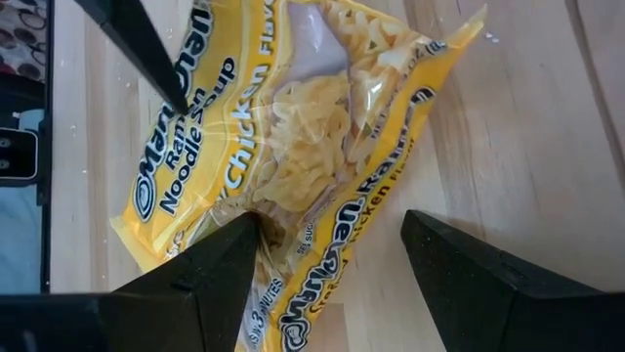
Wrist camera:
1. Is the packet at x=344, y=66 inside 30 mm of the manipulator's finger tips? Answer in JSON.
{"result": false}
